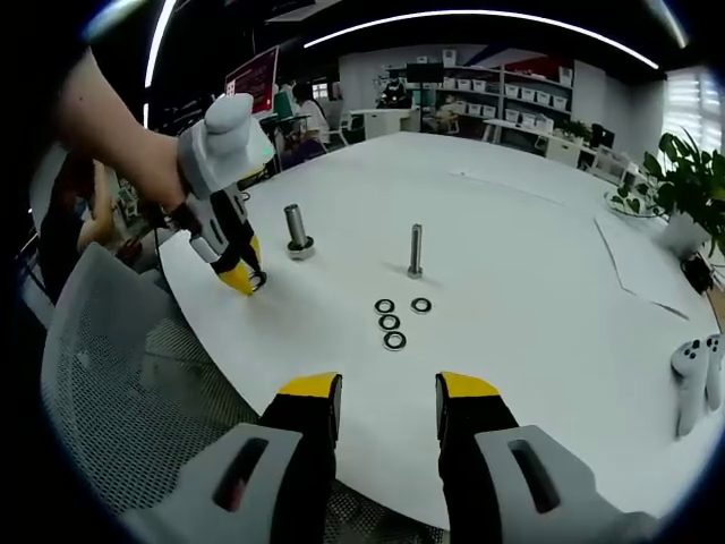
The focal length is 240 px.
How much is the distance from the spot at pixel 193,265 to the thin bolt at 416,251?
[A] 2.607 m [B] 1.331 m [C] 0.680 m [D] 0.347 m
[D] 0.347 m
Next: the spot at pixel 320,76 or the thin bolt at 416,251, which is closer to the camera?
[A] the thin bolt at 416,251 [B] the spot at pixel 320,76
[A] the thin bolt at 416,251
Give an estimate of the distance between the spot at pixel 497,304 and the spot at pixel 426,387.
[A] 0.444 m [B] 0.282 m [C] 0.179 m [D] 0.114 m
[D] 0.114 m
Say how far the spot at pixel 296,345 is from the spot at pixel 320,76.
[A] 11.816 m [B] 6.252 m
[B] 6.252 m
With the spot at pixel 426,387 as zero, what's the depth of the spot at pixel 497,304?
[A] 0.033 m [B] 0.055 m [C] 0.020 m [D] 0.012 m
[B] 0.055 m
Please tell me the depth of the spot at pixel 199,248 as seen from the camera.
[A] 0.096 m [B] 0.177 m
[B] 0.177 m
